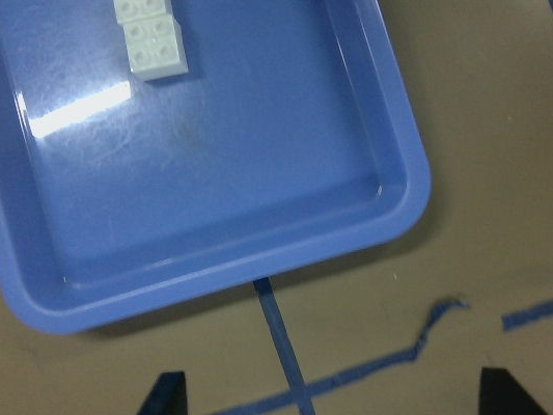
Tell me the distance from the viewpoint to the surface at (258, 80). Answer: 317 mm
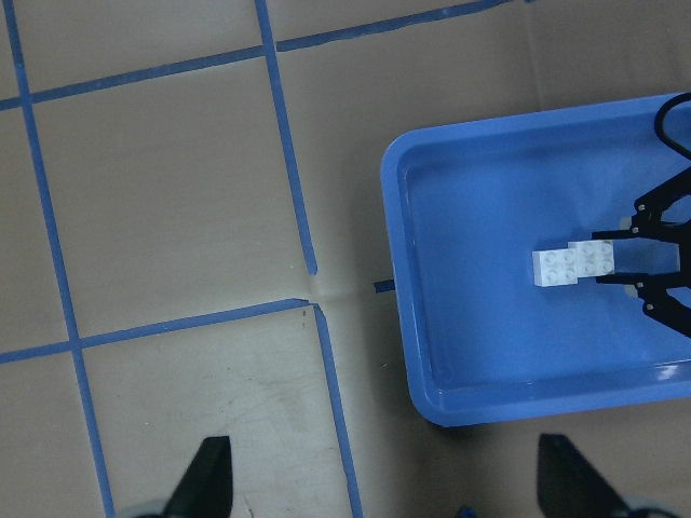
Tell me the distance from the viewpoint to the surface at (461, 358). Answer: 475 mm
